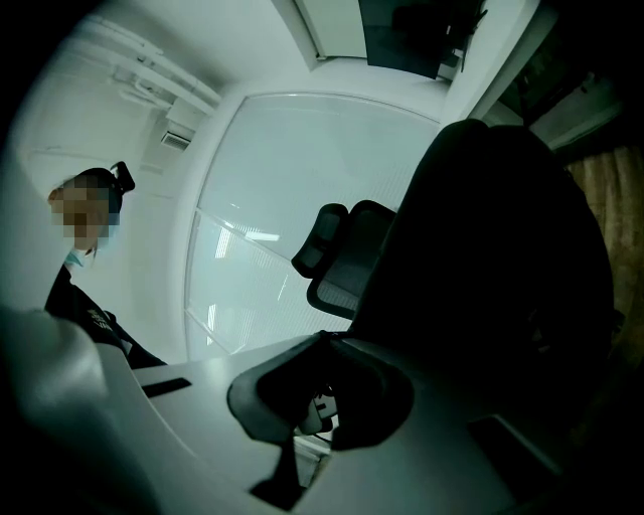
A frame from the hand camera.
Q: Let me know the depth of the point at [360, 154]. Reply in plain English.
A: The distance between the lens and the point at [360, 154] is 79.5 centimeters.
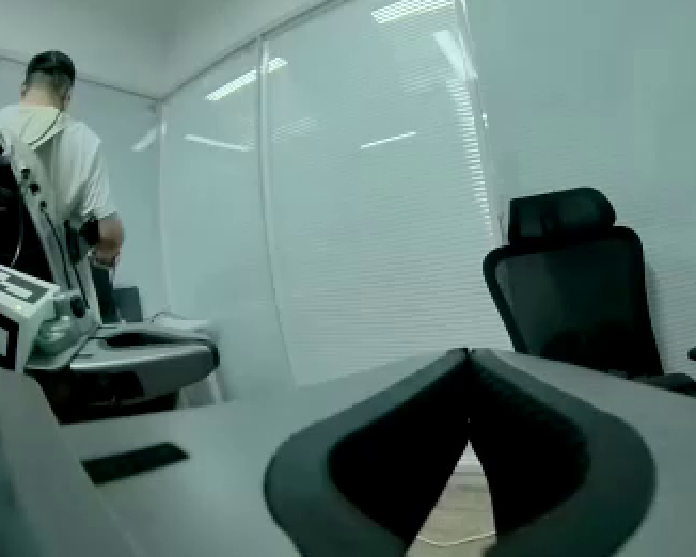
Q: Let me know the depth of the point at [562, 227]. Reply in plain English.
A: The distance between the lens and the point at [562, 227] is 87.9 centimeters.
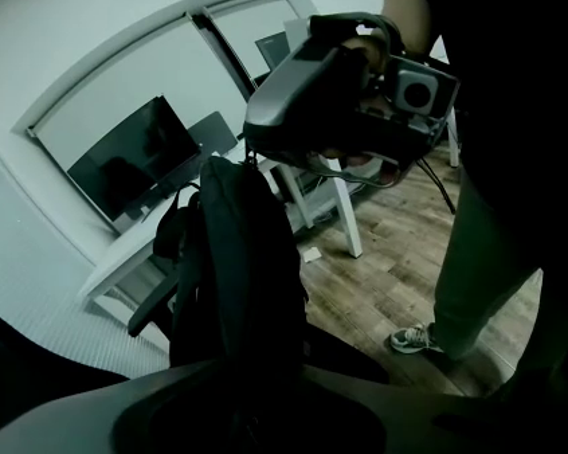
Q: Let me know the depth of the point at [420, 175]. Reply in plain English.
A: The distance between the lens and the point at [420, 175] is 165.0 centimeters.
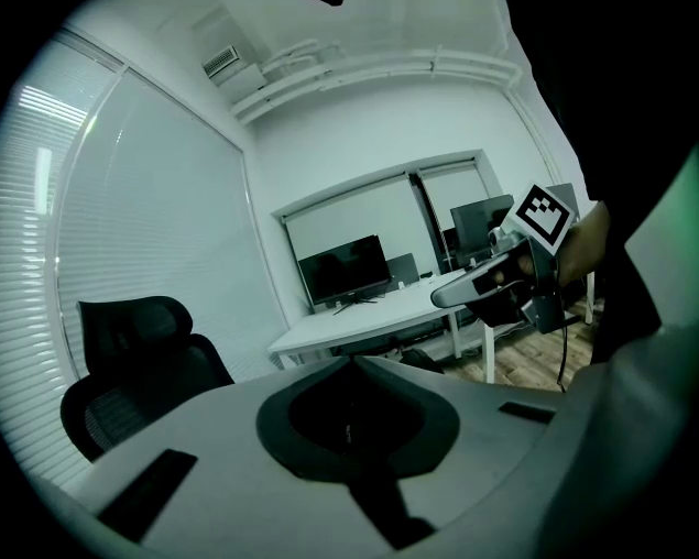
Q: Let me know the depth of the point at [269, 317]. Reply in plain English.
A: The distance between the lens and the point at [269, 317] is 109.9 centimeters.
